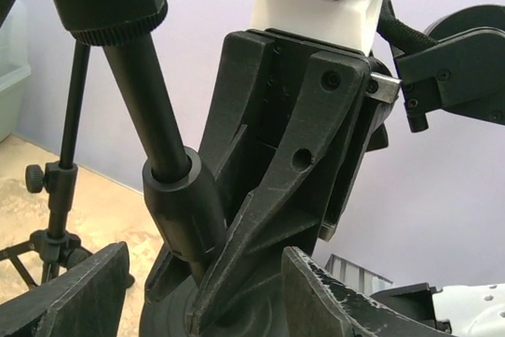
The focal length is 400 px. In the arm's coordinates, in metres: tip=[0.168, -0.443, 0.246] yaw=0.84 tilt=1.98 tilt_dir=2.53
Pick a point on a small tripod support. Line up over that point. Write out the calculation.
Small tripod support: at (57, 235)
Going straight down, the gripper lands at: (204, 253)
Error right in the image ≈ -0.101 m
Error up in the image ≈ 0.165 m
Image right, in the arm's axes = (cos(yaw), sin(yaw)) = (cos(0.84), sin(0.84)) = (0.667, 0.745)
Image up, in the arm's axes = (-sin(yaw), cos(yaw)) = (-0.745, 0.667)
Move = error right × image right + error up × image up = -0.101 × (0.667, 0.745) + 0.165 × (-0.745, 0.667) = (-0.190, 0.035) m
Goal = tip + move = (0.168, -0.443) + (-0.190, 0.035) = (-0.022, -0.408) m
Length of the move = √((-0.190)² + 0.035²) = 0.193 m
Lined up before the move (within 0.02 m)? 0.193 ≥ 0.02, so no
